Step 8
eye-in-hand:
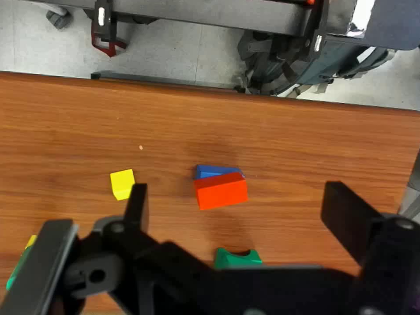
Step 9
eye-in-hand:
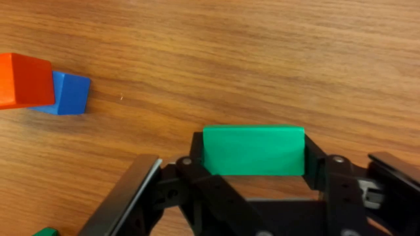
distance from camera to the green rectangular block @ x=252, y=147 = 15.2 centimeters
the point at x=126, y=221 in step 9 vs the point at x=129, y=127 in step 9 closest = the point at x=126, y=221 in step 9
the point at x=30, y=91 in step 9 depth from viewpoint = 14.7 centimeters
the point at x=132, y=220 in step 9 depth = 8.6 centimeters
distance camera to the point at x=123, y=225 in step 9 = 8.1 centimeters
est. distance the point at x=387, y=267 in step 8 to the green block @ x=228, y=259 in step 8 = 39.6 centimeters
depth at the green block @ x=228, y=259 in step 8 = 46.9 centimeters
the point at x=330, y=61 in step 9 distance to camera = 17.1 centimeters
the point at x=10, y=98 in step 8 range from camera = 37.1 centimeters
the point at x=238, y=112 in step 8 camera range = 43.2 centimeters
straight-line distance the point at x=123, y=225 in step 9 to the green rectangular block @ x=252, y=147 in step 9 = 9.2 centimeters
